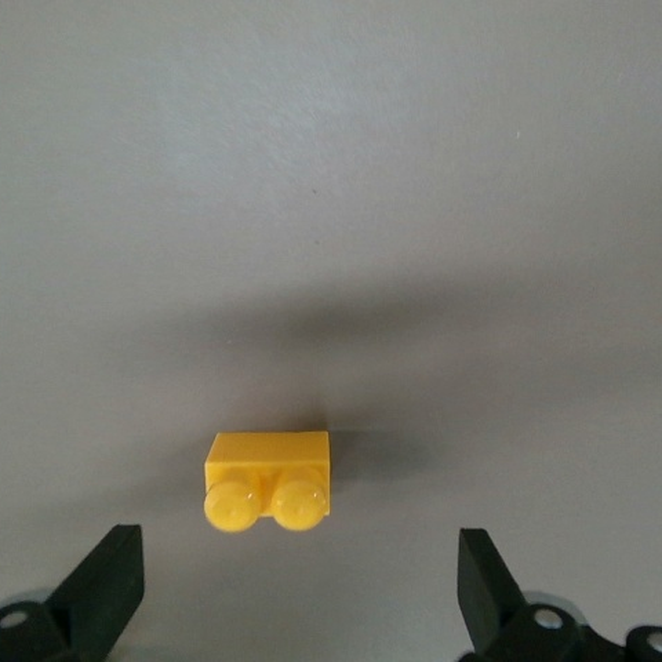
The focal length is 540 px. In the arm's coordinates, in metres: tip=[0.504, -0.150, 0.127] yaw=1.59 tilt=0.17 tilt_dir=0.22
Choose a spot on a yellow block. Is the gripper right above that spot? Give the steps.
Yellow block: pixel (264, 475)
Spot straight below the gripper: (308, 388)
Gap right in the picture: about -0.024 m
Gap up in the picture: about -0.032 m
Picture right, in the arm's axes = (cos(yaw), sin(yaw)) = (cos(1.59), sin(1.59)) = (-0.019, 1.000)
Picture up, in the arm's axes = (-sin(yaw), cos(yaw)) = (-1.000, -0.019)
Move = gap right * picture right + gap up * picture up = -0.024 * (-0.019, 1.000) + (-0.032) * (-1.000, -0.019) = (0.032, -0.023) m
Target = tip + move = (0.504, -0.150) + (0.032, -0.023) = (0.536, -0.173) m
Distance to move = sqrt(0.032^2 + (-0.023)^2) = 0.039 m
Lined up (within 0.02 m)? 0.039 >= 0.02, so no
